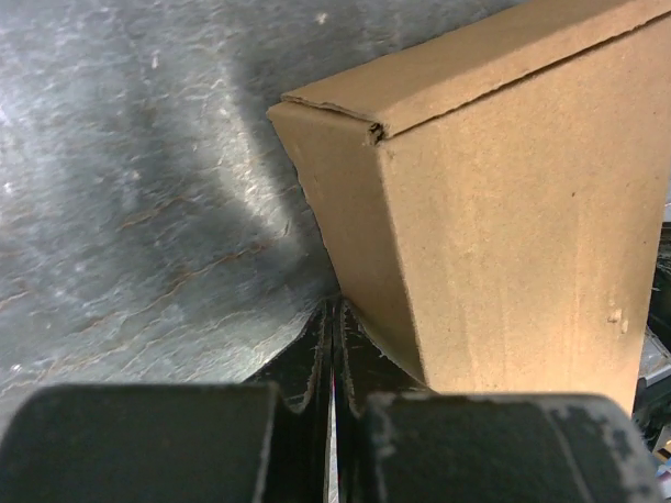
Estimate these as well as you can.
Q: Report the point-to-point distance between pixel 32,274 and the box @ 507,200.
(A) 11.6 cm (B) 7.3 cm (C) 29.2 cm (D) 18.4 cm
A: (A) 11.6 cm
Q: distance camera the box @ 507,200
(A) 9.7 cm (B) 15.7 cm
A: (A) 9.7 cm
Q: distance camera pixel 191,100
(A) 22.8 cm (B) 10.8 cm
A: (B) 10.8 cm
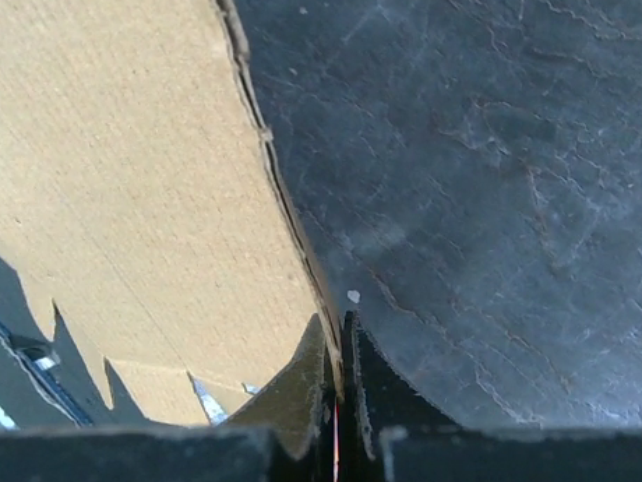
Q: Report the point-to-point distance between pixel 124,408 and pixel 366,261.
(A) 19.3 cm (B) 79.6 cm (C) 39.2 cm (D) 9.5 cm
A: (A) 19.3 cm
Q: distance camera pixel 366,261
(A) 13.2 cm (B) 55.2 cm (C) 6.5 cm (D) 27.0 cm
A: (D) 27.0 cm
Q: distance camera pixel 625,227
(A) 15.2 cm (B) 22.7 cm
A: (B) 22.7 cm
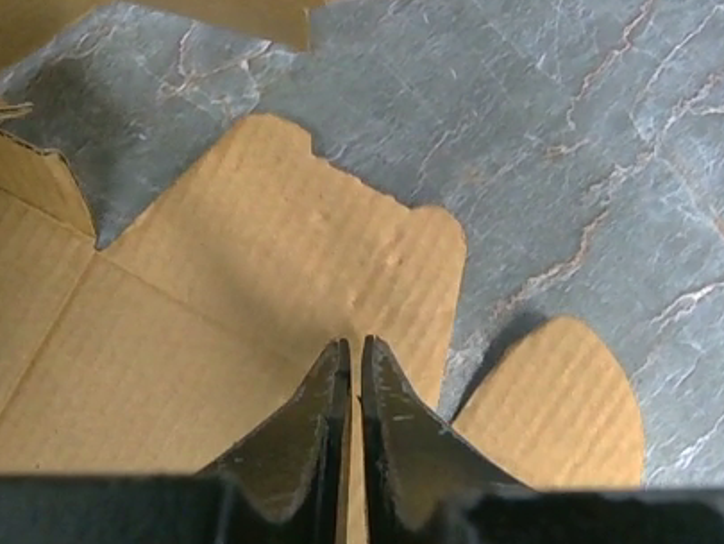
Q: Report the point-to-point distance between pixel 301,374 and the sheet @ 265,263. Answer in cm.
A: 2.7 cm
Q: distance camera pixel 188,351
(A) 8.7 cm (B) 4.8 cm (C) 15.8 cm
A: (C) 15.8 cm
Q: distance camera pixel 349,74
(A) 16.9 cm (B) 34.6 cm (C) 8.3 cm
A: (A) 16.9 cm
